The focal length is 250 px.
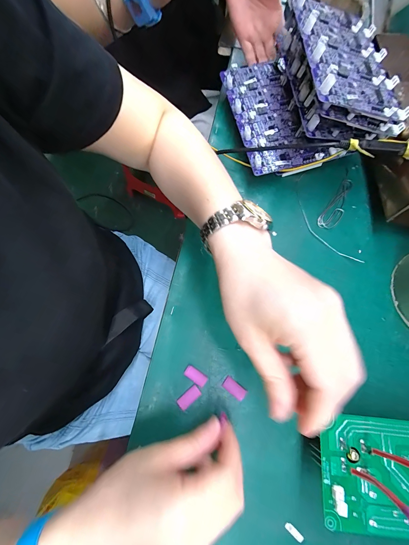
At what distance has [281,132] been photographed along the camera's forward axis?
333 mm

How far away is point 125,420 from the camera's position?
41.2 cm

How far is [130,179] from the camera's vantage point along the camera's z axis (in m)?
1.114

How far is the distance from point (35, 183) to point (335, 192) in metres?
0.345

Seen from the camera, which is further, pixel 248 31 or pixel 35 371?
pixel 248 31

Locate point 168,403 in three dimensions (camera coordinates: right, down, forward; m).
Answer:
(-0.038, 0.138, 0.261)

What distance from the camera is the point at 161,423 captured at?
0.255m

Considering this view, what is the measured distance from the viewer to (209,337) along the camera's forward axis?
285mm

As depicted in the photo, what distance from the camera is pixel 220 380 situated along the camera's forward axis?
268mm

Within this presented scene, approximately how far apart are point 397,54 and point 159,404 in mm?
594

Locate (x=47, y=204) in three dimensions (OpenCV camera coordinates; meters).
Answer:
(-0.112, -0.048, 0.176)

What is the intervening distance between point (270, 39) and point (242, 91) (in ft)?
0.379

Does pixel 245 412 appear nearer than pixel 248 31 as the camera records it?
Yes

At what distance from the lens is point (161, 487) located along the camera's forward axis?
171 millimetres

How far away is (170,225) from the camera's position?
121.8 centimetres

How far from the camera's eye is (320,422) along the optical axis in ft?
0.494

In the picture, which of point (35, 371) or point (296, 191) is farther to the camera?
point (296, 191)

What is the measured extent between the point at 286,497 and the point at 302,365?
7.40 inches

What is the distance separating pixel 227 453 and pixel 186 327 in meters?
0.128

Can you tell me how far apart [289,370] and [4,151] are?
222 millimetres

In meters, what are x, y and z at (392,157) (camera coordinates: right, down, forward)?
(0.259, -0.158, 0.341)

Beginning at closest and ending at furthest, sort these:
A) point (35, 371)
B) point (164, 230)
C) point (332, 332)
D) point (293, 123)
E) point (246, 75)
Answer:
point (332, 332)
point (35, 371)
point (293, 123)
point (246, 75)
point (164, 230)

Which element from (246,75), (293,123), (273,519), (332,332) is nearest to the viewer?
(332,332)
